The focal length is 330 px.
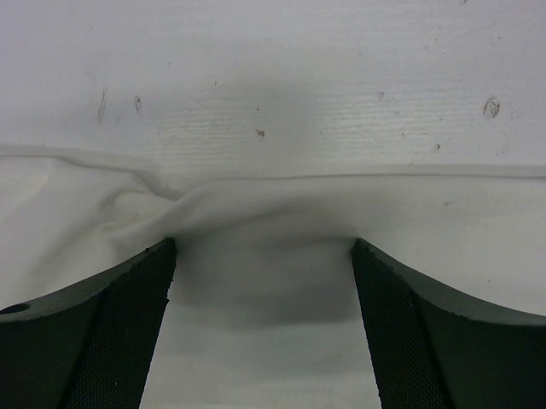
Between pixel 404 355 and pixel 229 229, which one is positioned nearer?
pixel 404 355

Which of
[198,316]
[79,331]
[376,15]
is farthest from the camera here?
[198,316]

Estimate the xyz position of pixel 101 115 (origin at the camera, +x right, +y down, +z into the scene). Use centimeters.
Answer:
(-7.7, -4.0, 14.3)

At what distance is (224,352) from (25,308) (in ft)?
0.341

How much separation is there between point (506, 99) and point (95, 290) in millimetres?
166

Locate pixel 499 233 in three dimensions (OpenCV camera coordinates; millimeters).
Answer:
(97, 12, 145)

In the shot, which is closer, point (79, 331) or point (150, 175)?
point (79, 331)

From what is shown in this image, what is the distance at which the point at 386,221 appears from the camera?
0.146 meters

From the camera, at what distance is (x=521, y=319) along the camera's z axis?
0.061 metres

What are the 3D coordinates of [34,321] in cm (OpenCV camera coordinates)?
(-4.7, 2.2, 6.4)

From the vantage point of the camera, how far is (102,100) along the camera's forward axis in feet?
0.466

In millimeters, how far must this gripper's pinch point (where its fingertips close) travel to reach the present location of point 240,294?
20

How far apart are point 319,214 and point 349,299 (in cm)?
4.3

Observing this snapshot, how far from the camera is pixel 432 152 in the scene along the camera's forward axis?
141 millimetres

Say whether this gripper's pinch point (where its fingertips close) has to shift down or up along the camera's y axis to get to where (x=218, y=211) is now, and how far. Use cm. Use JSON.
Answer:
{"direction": "up", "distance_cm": 2.2}

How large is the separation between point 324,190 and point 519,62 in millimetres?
94

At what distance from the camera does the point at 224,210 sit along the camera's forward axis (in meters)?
0.143

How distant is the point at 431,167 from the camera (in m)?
0.142

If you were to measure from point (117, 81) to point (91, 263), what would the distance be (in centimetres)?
8.4

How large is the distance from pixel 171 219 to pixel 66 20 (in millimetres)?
93

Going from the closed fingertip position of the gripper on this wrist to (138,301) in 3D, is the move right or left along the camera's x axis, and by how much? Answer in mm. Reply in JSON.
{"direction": "left", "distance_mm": 38}

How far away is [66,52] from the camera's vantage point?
139mm

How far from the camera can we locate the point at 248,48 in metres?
0.136

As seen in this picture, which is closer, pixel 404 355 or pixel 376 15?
pixel 404 355

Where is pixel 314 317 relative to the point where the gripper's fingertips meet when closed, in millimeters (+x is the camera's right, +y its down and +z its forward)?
(25, 27, 7)

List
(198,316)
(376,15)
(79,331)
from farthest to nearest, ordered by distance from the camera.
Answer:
(198,316) > (376,15) > (79,331)

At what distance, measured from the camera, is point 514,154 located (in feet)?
0.461
